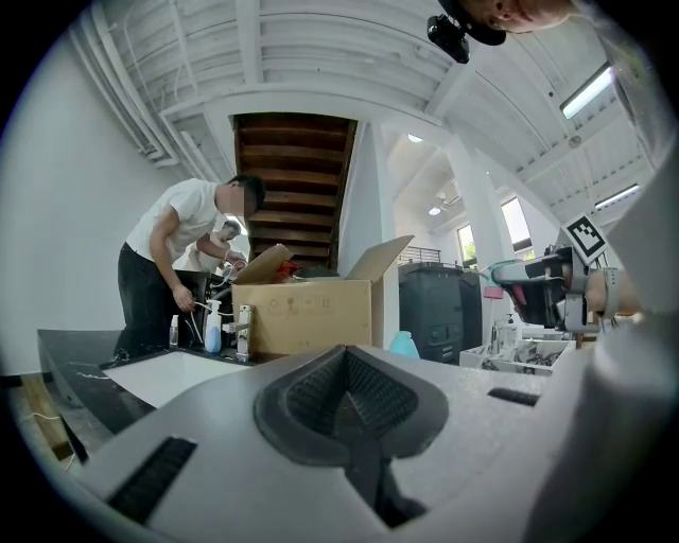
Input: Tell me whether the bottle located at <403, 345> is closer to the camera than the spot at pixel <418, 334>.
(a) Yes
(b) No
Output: (a)
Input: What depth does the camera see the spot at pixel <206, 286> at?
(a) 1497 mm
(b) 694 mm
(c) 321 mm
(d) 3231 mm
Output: (b)
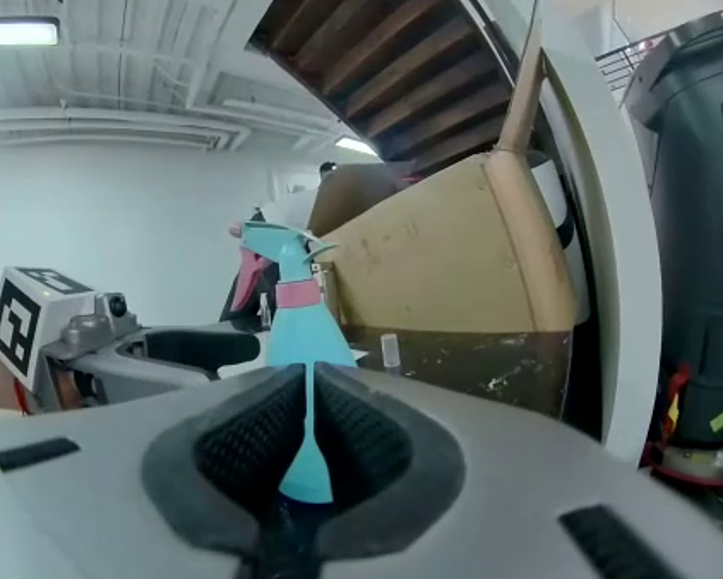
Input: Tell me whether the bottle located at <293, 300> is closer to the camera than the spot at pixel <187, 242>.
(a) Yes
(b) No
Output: (a)
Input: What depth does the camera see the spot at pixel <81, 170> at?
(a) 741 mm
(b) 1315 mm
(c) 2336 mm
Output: (b)
